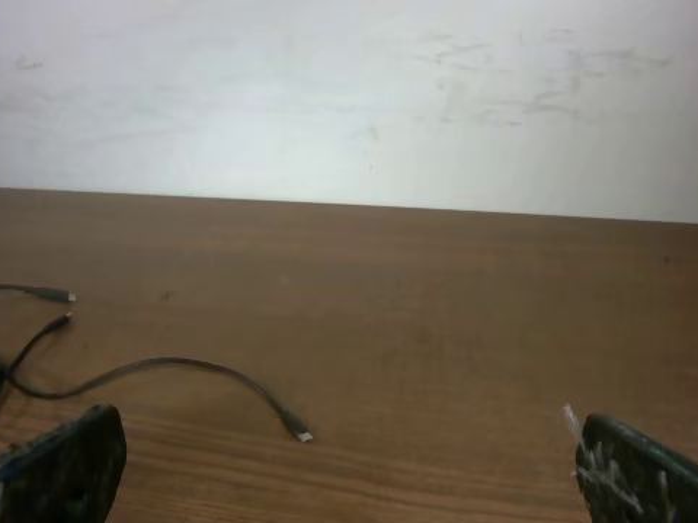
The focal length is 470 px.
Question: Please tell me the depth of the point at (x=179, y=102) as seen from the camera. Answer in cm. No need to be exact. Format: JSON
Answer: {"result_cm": 61}

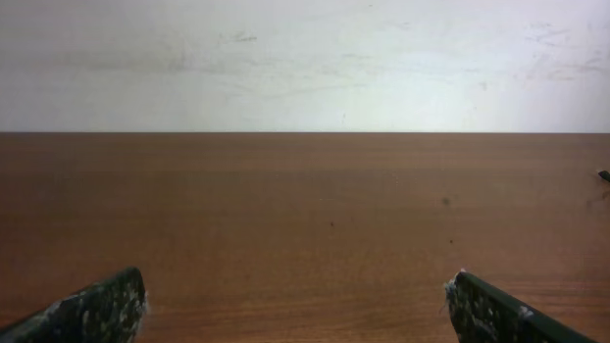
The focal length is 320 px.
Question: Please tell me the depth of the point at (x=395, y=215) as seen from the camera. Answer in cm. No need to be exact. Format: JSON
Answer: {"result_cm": 41}

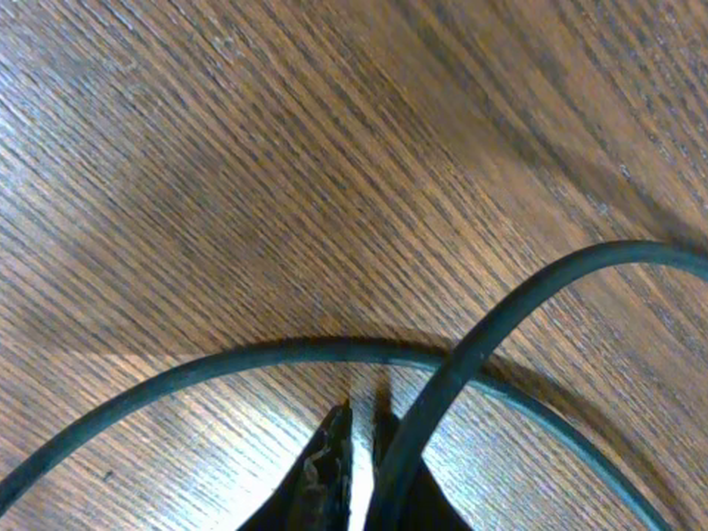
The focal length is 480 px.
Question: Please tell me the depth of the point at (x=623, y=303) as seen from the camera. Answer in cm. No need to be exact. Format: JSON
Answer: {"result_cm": 10}

